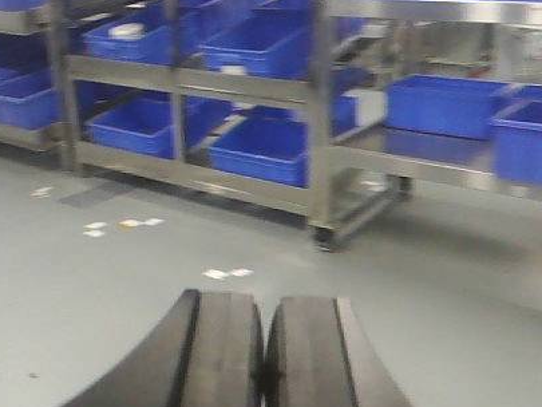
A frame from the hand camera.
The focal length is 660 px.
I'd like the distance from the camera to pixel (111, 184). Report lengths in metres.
Approx. 2.83 m.

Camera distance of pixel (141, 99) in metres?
Approx. 2.78 m.

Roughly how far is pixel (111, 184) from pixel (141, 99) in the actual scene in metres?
Approx. 0.38 m.

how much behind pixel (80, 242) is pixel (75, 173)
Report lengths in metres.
Approx. 0.50 m.

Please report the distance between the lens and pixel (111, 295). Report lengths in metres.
Approx. 2.09 m.

